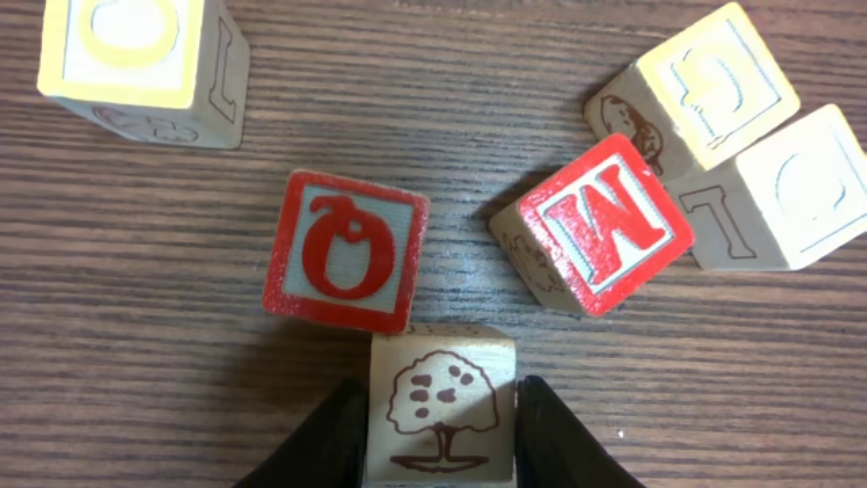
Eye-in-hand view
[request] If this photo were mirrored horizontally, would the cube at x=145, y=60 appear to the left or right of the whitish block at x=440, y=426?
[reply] Right
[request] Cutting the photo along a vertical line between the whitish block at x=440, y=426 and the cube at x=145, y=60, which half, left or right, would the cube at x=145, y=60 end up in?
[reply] Left
